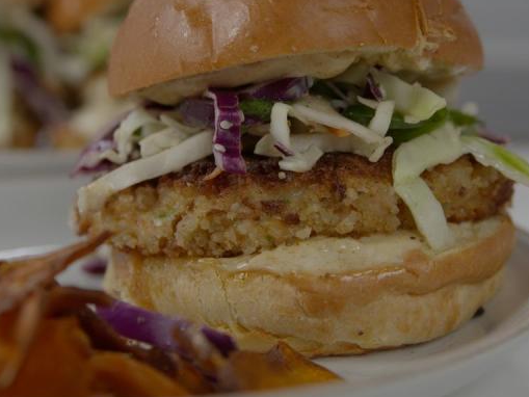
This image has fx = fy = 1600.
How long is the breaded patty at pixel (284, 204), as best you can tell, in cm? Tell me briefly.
About 11.4 cm, I think.
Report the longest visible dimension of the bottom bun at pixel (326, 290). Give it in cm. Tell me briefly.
10.1 cm.
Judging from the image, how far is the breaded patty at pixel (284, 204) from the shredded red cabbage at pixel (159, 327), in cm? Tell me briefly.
I get 5.7 cm.
